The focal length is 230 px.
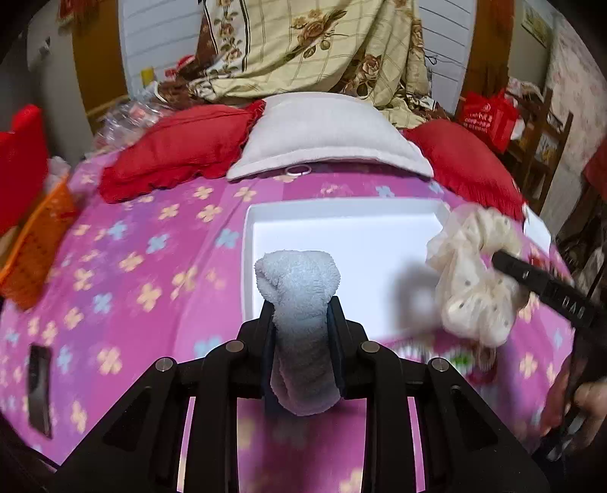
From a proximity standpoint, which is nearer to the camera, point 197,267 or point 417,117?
point 197,267

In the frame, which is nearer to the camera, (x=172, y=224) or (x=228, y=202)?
(x=172, y=224)

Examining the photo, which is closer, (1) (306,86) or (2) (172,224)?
(2) (172,224)

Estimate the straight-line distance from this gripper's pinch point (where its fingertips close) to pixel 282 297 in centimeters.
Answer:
2.7

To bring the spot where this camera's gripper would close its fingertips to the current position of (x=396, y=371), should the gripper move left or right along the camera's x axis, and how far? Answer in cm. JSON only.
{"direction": "right", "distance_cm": 3.2}

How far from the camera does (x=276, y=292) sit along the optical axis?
0.363 feet

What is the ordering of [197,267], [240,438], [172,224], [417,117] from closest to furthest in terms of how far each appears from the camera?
[240,438]
[197,267]
[172,224]
[417,117]

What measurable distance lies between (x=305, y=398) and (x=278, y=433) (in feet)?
0.425

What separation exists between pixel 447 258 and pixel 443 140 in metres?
0.490

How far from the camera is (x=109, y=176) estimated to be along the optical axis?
40.5 cm

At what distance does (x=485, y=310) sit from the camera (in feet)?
0.404

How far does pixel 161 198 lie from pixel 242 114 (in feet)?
0.833

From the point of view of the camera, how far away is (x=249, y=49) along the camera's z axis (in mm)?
653

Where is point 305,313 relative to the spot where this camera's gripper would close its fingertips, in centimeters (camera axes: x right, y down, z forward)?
(0.3, -0.5, -2.6)

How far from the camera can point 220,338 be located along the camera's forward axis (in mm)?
237

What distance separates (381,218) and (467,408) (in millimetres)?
349

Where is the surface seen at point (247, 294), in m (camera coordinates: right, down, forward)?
(-0.058, 0.052, 0.254)

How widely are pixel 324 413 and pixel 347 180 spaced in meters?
0.395

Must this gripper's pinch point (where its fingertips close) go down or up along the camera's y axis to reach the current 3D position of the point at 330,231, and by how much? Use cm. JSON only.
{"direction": "up", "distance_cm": 6.0}

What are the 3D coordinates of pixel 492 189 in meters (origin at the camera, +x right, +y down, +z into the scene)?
(0.463, -0.142, 0.410)

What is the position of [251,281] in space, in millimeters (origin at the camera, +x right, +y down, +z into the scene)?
(-60, 41, 283)

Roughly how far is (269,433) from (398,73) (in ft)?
3.753

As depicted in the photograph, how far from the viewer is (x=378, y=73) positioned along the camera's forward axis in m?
0.731

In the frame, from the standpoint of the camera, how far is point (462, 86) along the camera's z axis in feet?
2.747

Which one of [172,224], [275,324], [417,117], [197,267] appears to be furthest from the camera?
[417,117]

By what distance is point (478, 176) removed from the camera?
419mm

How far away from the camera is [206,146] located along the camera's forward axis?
421 millimetres
